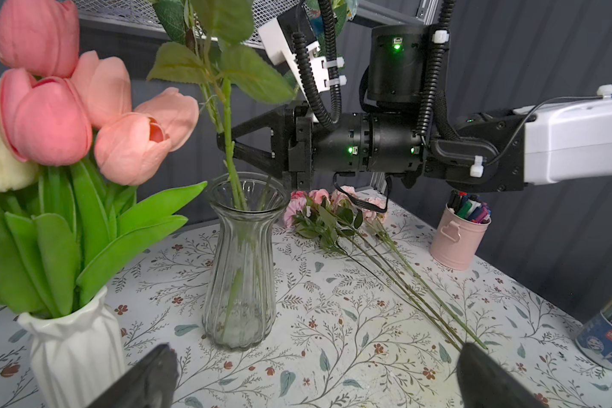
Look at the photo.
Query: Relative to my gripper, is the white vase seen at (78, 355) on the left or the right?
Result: Easy: left.
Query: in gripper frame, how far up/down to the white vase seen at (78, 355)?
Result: Shift 111 millimeters down.
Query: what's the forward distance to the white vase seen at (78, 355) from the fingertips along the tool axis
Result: 79 millimeters forward.
